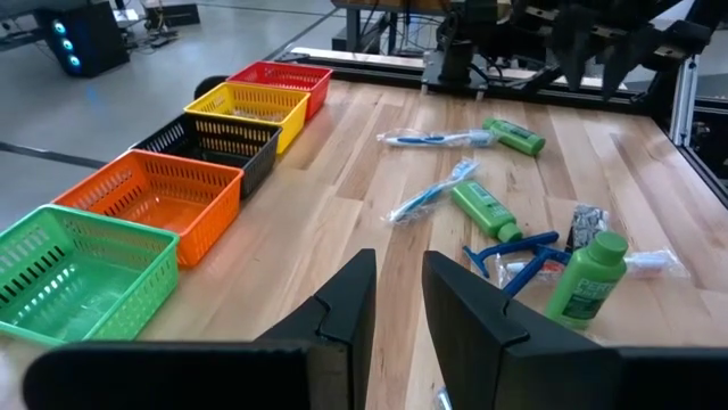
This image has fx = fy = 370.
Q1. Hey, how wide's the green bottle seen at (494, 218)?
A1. 3.6 centimeters

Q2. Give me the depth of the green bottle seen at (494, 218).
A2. Estimated at 40.5 centimeters.

